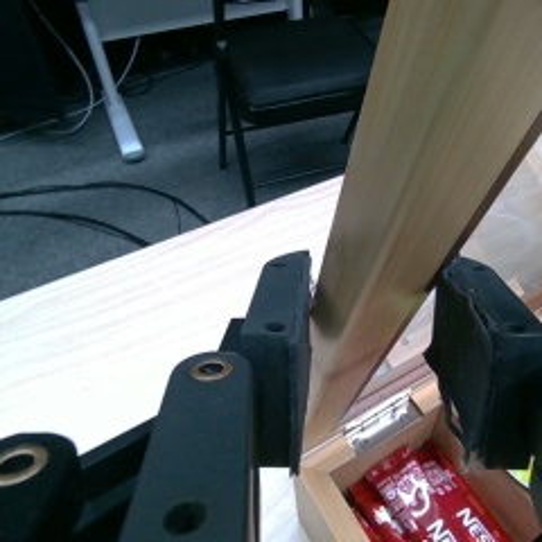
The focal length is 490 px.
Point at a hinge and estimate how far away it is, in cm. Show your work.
Location: (396, 414)
Edges: (349, 444), (412, 404)
Size in pixels = √((412 − 349)² + (444 − 404)²) = 75 px
Physical size ≈ 3.6 cm
Distance from the camera = focal length × physical size ÷ size in pixels = 490 × 3.6 ÷ 75 = 23.5 cm
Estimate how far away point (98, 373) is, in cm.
33.3
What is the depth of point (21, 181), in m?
1.504
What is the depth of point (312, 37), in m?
1.261
